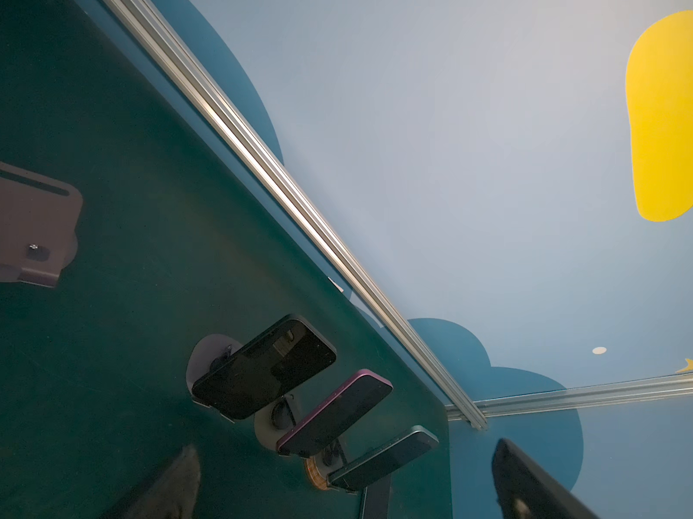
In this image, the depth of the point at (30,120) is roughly 30 cm.
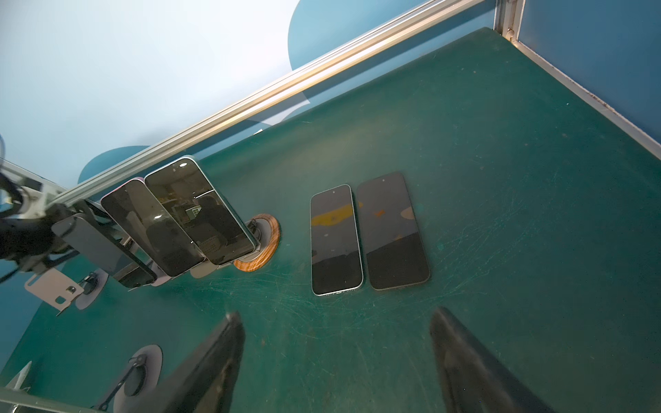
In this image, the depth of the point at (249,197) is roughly 46 cm.
